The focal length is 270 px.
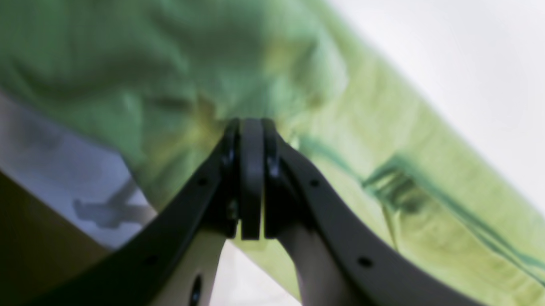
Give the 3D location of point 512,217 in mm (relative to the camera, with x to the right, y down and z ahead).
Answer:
(161, 44, 191)

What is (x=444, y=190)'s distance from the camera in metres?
0.186

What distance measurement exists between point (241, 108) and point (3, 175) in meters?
0.176

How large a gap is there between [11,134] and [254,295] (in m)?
0.204

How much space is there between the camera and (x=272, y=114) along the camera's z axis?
0.542 ft

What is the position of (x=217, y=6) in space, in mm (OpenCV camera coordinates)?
(-31, -80, 152)

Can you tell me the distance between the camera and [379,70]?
0.555ft

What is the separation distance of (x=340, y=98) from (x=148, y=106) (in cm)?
11.7

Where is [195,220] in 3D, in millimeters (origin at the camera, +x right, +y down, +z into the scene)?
(-19, 17, 67)

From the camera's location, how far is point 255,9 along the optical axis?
15.8cm

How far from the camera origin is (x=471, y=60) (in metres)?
0.168

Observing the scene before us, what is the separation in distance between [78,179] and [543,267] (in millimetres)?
332

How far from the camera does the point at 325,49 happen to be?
167 mm

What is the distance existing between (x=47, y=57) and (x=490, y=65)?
0.257 meters

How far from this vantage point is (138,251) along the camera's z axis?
0.057m

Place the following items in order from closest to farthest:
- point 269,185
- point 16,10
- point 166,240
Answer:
point 166,240 < point 269,185 < point 16,10

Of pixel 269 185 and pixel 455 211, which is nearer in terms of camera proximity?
pixel 269 185

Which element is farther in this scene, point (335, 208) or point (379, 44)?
point (379, 44)

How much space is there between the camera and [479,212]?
190mm

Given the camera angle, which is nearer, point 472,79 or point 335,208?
point 335,208

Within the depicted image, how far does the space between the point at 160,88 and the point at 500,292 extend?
26.7 centimetres

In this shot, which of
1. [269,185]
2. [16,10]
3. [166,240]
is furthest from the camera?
[16,10]

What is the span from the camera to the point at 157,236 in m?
0.062
